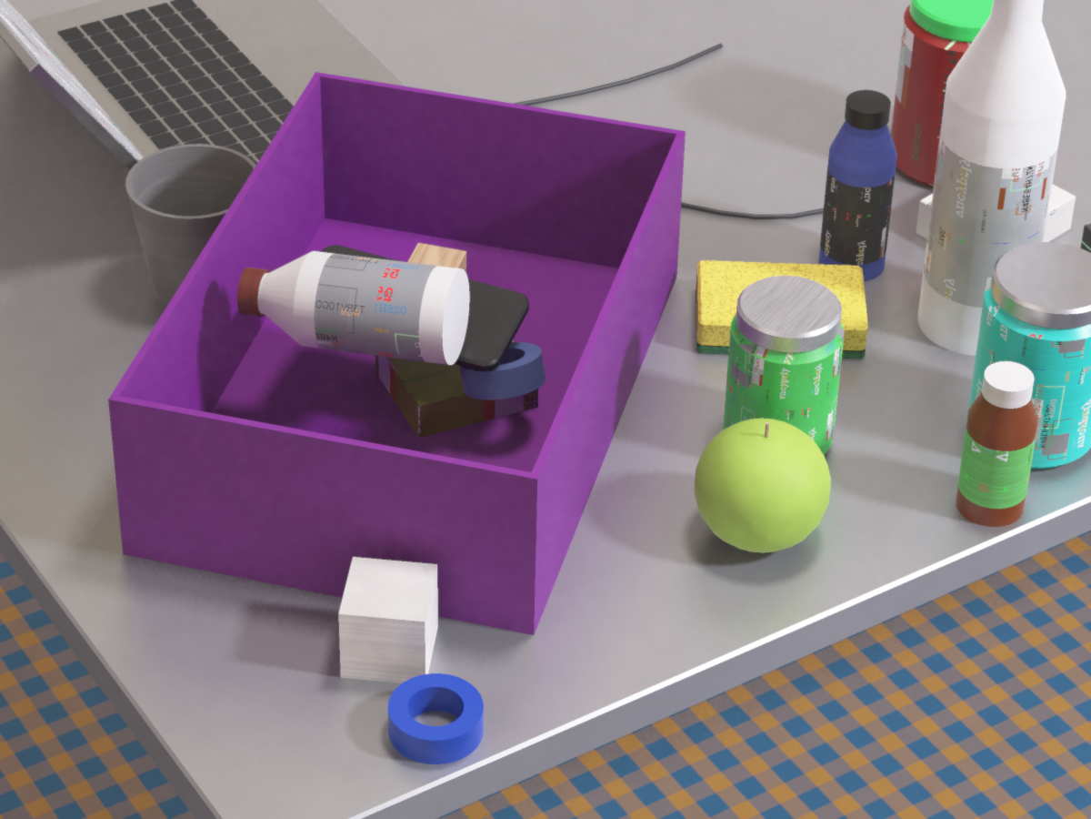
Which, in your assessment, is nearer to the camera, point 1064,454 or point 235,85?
point 1064,454

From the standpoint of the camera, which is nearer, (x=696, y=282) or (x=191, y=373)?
(x=191, y=373)

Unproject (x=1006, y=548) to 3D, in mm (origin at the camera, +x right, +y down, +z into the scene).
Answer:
(288, 86, 1791)

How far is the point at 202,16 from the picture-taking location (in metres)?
2.232

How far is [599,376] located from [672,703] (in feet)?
0.697

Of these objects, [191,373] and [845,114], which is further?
[845,114]

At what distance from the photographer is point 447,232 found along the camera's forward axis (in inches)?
79.36

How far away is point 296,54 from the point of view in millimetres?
2193

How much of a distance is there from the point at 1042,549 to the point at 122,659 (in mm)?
580

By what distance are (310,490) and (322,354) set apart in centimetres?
24.5

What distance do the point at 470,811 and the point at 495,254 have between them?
955 mm

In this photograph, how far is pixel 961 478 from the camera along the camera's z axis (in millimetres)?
1788

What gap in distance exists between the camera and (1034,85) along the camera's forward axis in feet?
5.941

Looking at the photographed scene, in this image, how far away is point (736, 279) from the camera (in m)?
1.947

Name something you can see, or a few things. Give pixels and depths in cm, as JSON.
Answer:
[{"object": "cube", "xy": [387, 620], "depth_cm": 164.0}]

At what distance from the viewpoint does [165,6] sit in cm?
224.3

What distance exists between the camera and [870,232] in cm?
196.8

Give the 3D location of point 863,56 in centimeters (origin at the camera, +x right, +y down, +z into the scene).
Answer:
(24.7, -27.3, 223.0)
